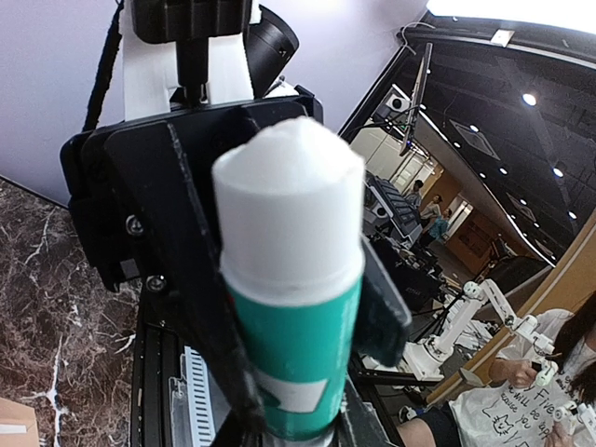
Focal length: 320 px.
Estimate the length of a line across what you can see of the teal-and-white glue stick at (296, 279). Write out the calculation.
Real size ≈ 2.2 cm
Edges: (227, 285), (361, 274)
Size in pixels = sqrt((361 - 227)^2 + (285 - 274)^2) = 134 px
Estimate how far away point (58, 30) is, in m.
0.449
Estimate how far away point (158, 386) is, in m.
0.413
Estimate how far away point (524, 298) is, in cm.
189.3
